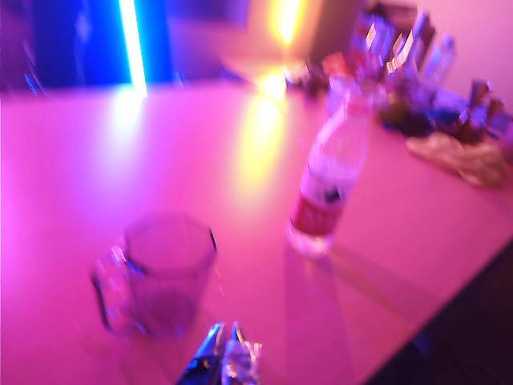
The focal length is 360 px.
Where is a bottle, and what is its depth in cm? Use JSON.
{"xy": [339, 148], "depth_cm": 42.8}
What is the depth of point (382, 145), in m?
0.91
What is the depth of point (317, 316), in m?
0.42
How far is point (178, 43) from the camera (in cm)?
154.2
